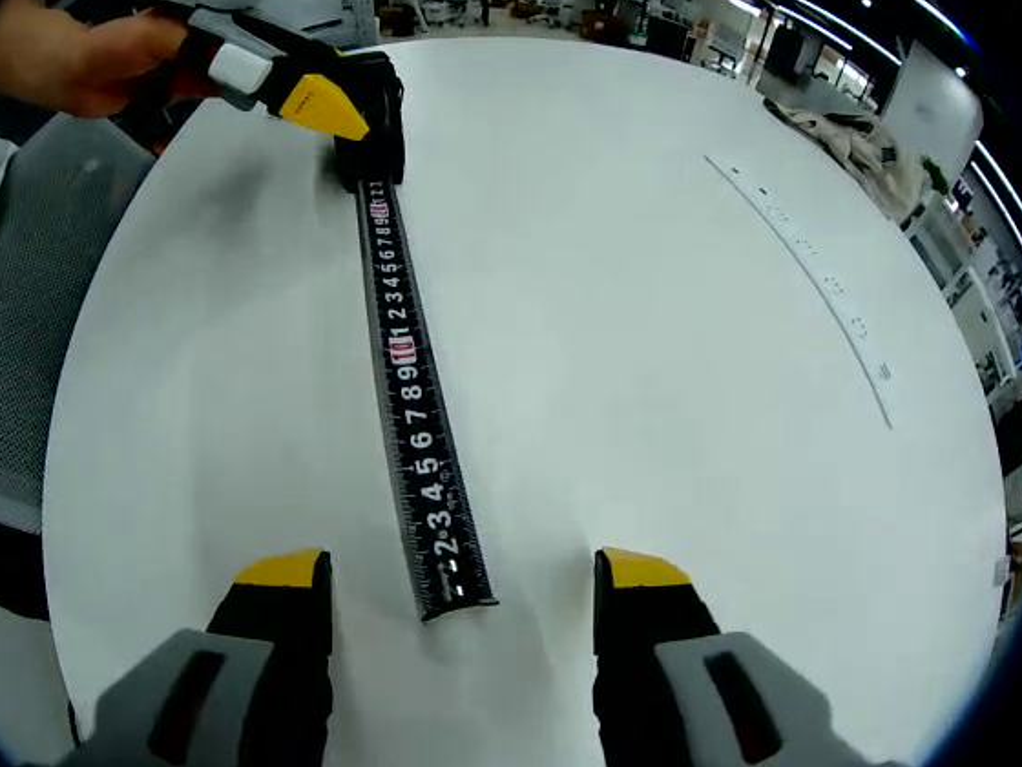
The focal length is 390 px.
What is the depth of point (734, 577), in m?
0.120
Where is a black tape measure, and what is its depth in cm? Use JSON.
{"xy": [448, 570], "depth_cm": 11.5}
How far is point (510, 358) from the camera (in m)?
0.170
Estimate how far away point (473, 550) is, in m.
0.118
